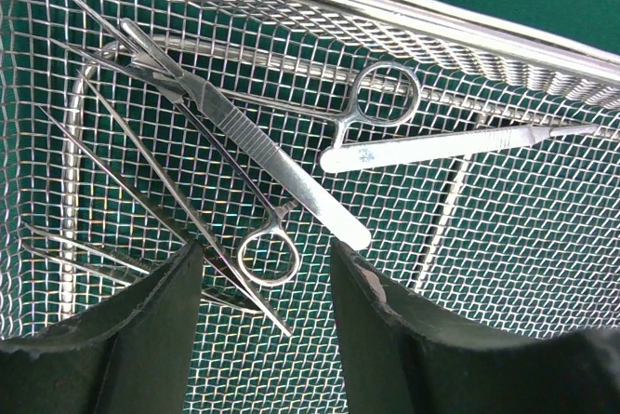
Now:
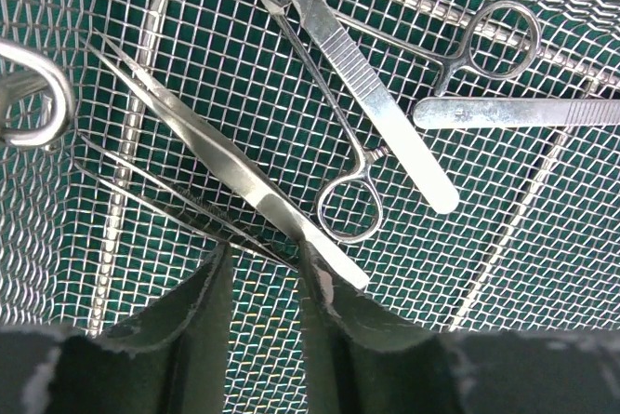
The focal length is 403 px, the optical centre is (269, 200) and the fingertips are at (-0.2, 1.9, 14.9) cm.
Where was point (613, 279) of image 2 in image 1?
[537, 279]
